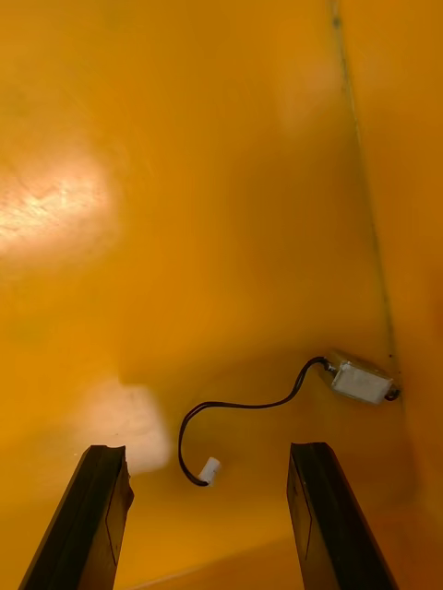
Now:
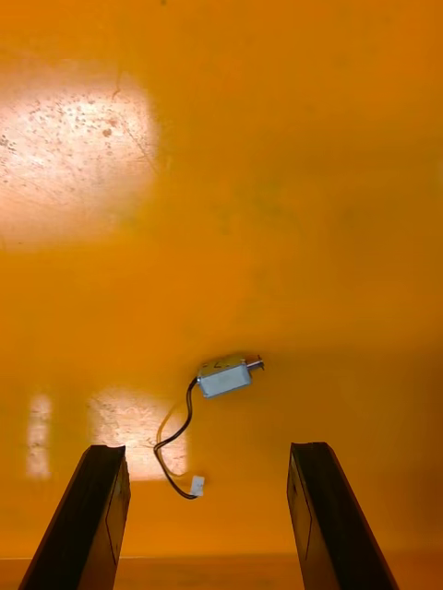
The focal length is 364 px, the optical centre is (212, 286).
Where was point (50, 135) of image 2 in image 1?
out of view
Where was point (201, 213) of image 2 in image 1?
out of view
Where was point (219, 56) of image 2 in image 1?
out of view
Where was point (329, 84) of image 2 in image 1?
out of view
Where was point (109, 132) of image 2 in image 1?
out of view
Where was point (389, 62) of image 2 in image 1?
out of view
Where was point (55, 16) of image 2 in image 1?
out of view
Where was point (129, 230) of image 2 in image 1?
out of view
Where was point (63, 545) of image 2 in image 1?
on the gripper
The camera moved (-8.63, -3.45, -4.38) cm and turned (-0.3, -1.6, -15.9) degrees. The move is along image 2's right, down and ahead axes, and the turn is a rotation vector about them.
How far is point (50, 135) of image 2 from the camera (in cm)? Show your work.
Same point in image 1: out of view, so can't triangulate
Depth by eye ≈ 13.4 cm
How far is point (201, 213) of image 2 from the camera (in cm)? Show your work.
Same point in image 1: out of view, so can't triangulate
Depth by eye ≈ 14.1 cm
